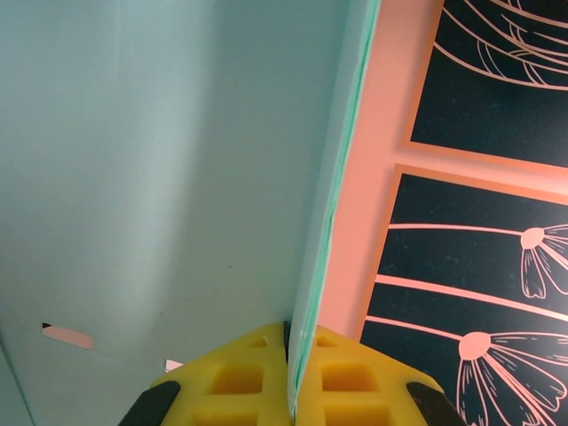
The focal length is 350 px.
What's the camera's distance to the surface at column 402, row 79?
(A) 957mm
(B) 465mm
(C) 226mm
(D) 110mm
B
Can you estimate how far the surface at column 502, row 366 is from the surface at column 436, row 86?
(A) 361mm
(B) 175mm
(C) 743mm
A
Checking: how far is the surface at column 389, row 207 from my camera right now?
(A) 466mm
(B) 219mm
A
